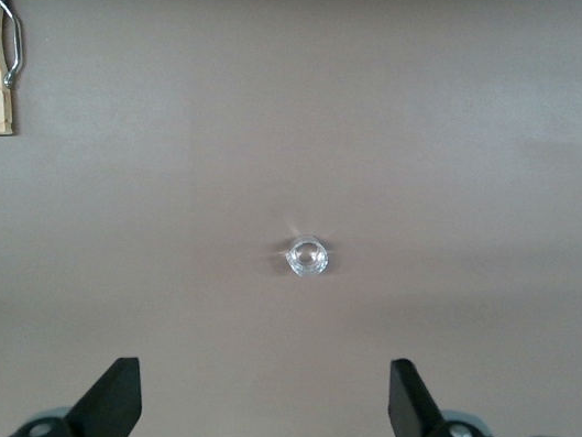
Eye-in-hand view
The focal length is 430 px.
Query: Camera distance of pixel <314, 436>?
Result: Its depth is about 25.1 inches.
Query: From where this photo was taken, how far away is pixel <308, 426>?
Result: 25.1 inches.
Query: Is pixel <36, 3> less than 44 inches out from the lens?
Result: Yes.
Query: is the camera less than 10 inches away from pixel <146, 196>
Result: No.
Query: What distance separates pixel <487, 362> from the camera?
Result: It's 24.7 inches away.
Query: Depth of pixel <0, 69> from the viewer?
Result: Somewhere near 21.6 inches.
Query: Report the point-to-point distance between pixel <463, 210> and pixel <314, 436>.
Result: They're about 15.8 inches apart.
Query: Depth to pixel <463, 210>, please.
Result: Roughly 23.6 inches.
